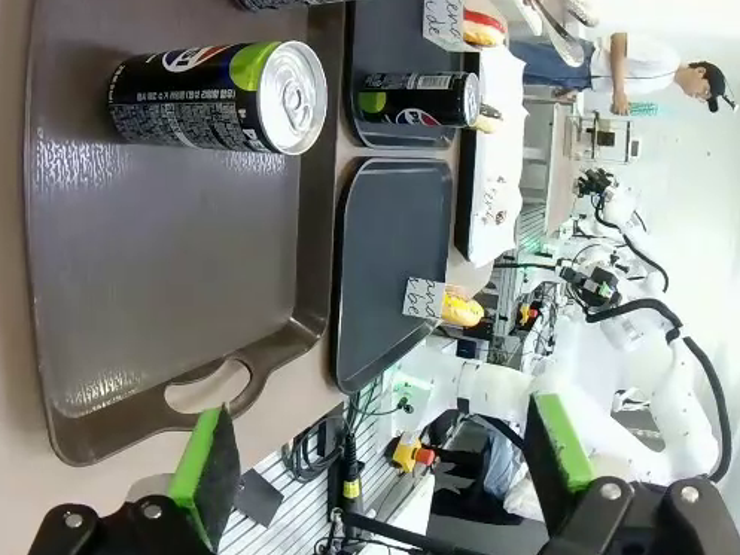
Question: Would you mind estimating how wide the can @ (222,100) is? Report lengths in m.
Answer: roughly 0.048 metres

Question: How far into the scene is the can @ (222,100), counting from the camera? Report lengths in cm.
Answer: Approximately 22.4 centimetres.

